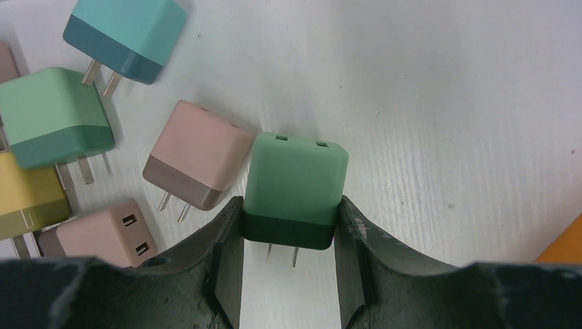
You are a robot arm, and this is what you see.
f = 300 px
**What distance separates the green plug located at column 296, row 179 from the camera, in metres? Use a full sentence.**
In camera coordinates, the green plug located at column 296, row 179 has a depth of 0.121 metres.

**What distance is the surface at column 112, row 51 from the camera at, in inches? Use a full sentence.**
The distance between the lens and the surface at column 112, row 51 is 5.6 inches.

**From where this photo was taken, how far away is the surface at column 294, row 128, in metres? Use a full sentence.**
The z-distance from the camera to the surface at column 294, row 128 is 0.168 metres.

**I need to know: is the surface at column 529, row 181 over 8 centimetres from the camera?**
Yes

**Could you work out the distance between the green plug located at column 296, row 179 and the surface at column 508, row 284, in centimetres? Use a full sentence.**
A string stretched from the green plug located at column 296, row 179 to the surface at column 508, row 284 would measure 9.2 centimetres.

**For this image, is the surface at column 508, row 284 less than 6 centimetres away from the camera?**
Yes

